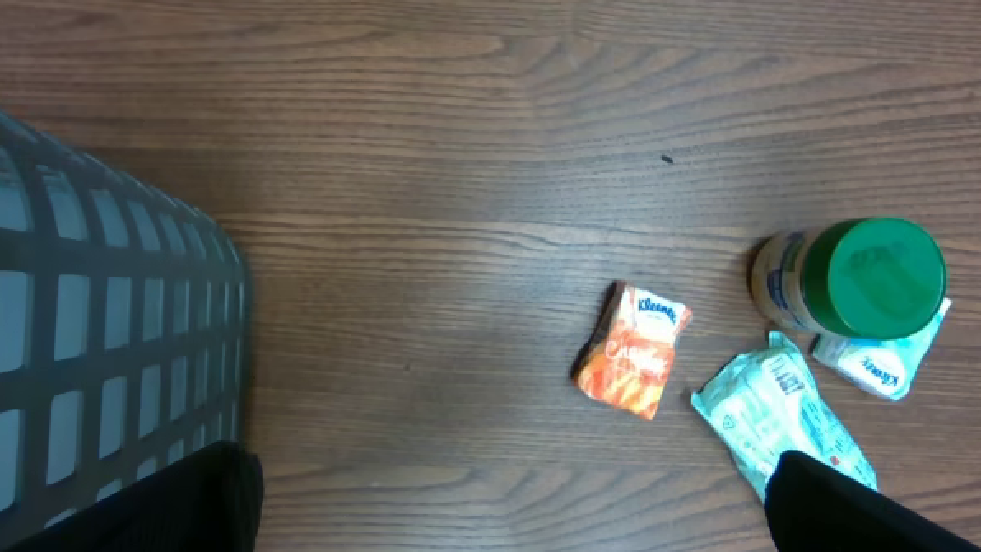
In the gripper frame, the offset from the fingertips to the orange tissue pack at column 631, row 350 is 7 cm right, 11 cm down and 20 cm forward.
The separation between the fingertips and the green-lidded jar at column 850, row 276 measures 26 cm.
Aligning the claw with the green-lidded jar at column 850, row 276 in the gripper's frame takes 18 cm right and 5 cm down.
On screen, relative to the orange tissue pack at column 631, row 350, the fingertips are lower.
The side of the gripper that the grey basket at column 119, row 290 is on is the left.
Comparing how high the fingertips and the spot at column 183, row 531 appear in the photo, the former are higher.
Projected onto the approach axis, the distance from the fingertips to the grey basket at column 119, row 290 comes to 10 cm.
